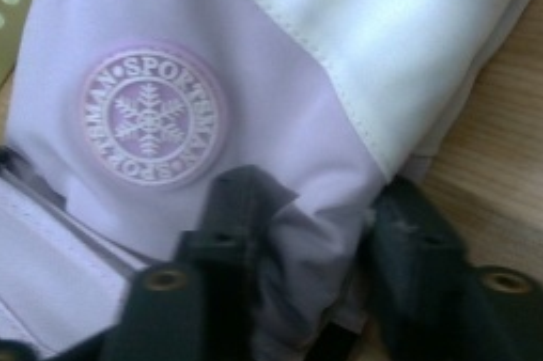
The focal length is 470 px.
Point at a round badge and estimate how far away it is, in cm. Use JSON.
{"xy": [150, 107], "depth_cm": 9.7}
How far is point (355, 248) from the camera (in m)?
0.09
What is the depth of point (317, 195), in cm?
9.2
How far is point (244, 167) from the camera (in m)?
0.10
